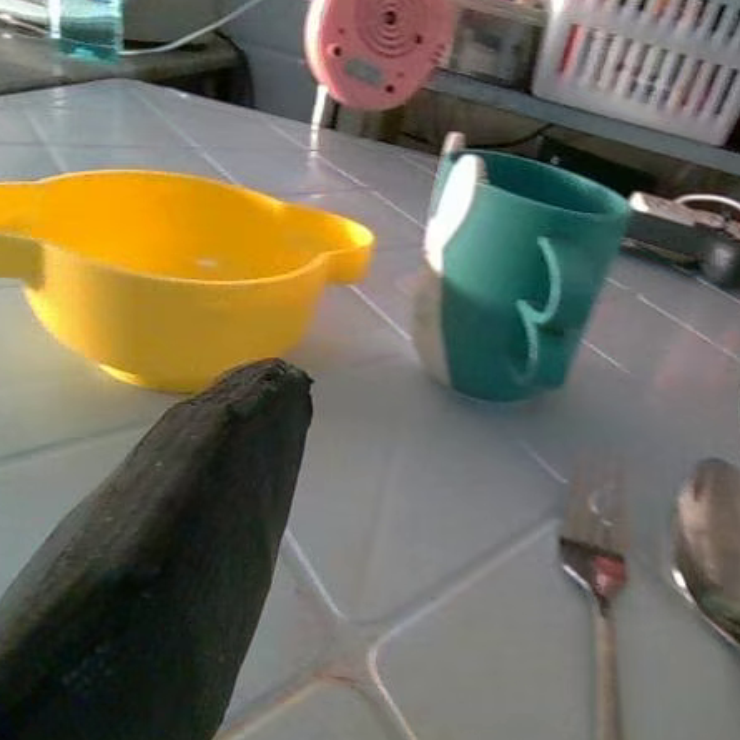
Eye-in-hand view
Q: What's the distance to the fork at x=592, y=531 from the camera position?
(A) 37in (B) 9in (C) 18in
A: B
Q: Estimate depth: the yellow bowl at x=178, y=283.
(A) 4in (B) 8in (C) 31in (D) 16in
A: B
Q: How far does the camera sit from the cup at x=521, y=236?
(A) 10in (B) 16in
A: A
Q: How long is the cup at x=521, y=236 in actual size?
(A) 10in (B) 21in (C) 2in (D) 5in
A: D
